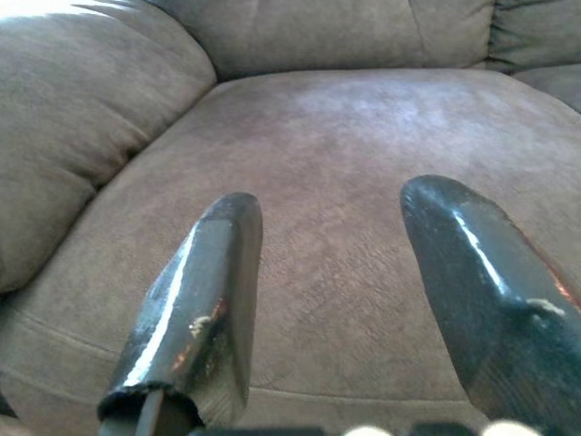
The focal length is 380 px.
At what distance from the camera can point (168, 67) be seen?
20.00 inches

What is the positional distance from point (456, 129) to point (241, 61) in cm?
39.2

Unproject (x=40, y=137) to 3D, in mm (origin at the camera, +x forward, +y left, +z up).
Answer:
(296, 200, 65)

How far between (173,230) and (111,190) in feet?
0.32

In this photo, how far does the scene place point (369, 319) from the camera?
239 millimetres

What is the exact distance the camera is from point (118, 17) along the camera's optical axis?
1.691 feet

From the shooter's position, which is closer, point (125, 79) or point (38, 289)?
point (38, 289)

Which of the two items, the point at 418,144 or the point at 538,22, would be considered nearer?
the point at 418,144

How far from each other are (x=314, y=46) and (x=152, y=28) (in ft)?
0.80

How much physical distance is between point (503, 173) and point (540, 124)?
0.377 feet

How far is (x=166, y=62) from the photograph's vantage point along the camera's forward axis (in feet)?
1.68

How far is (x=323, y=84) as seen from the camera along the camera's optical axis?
48.8 cm

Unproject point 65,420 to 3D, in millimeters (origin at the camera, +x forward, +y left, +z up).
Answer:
(277, 165, -149)

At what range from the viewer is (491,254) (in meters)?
0.06

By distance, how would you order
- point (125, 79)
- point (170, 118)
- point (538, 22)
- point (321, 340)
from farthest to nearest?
point (538, 22)
point (170, 118)
point (125, 79)
point (321, 340)

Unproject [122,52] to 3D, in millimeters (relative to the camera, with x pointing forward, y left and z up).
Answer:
(445, 203, 199)

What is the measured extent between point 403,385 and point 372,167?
16.6cm

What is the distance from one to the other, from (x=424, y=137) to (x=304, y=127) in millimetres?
114

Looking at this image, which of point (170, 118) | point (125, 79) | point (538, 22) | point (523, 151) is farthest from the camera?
point (538, 22)

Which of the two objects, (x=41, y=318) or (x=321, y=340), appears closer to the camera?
(x=321, y=340)

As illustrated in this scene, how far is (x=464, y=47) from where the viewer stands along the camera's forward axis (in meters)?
0.59

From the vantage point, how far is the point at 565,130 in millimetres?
361

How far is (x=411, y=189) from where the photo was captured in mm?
94
